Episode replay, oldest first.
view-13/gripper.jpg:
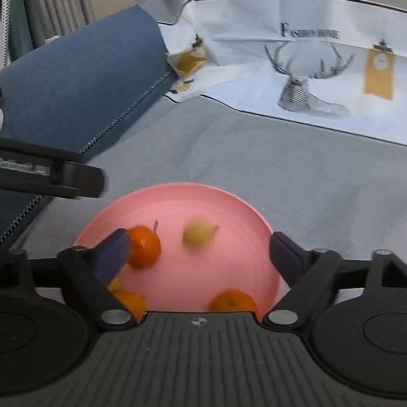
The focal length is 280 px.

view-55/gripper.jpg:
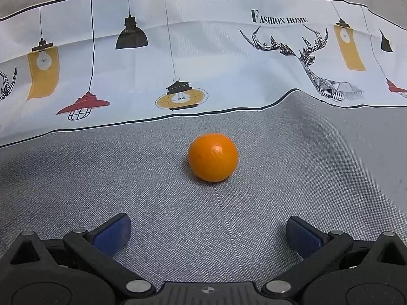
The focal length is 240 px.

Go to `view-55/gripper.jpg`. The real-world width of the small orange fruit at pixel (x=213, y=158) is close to 3.9cm.
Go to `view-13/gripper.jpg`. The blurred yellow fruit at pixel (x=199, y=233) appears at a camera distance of 27.7cm.
